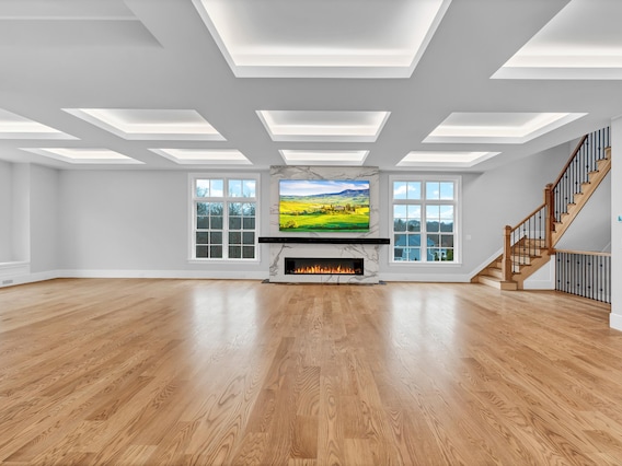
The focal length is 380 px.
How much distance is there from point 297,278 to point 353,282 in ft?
4.33

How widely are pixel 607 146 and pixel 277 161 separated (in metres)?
6.64

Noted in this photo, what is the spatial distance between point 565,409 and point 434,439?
41.1 inches

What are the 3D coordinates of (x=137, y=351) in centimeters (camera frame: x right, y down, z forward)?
(-166, 114, 368)

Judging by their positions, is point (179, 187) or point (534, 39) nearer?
point (534, 39)

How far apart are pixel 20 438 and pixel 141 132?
18.4 feet

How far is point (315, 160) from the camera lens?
8.69 metres

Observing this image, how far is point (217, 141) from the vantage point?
668 cm

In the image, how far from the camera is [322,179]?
9027mm

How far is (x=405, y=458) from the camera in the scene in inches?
74.1

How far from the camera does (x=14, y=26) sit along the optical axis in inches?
123

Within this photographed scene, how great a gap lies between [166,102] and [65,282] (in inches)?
245

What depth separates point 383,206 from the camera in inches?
372

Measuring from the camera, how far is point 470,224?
938 cm

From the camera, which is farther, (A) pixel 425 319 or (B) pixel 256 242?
(B) pixel 256 242

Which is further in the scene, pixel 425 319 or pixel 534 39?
pixel 425 319

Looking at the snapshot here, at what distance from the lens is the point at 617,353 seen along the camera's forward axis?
12.0 feet

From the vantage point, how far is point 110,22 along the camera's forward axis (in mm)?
3136

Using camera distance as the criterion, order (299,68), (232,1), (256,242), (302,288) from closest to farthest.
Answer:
(232,1) < (299,68) < (302,288) < (256,242)

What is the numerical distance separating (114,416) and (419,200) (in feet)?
27.8

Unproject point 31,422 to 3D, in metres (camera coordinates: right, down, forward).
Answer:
(-1.67, 1.14, 2.31)

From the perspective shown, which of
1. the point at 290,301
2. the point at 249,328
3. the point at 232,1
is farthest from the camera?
the point at 290,301

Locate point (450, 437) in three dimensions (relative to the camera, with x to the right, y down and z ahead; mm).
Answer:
(784, 1144, 2095)
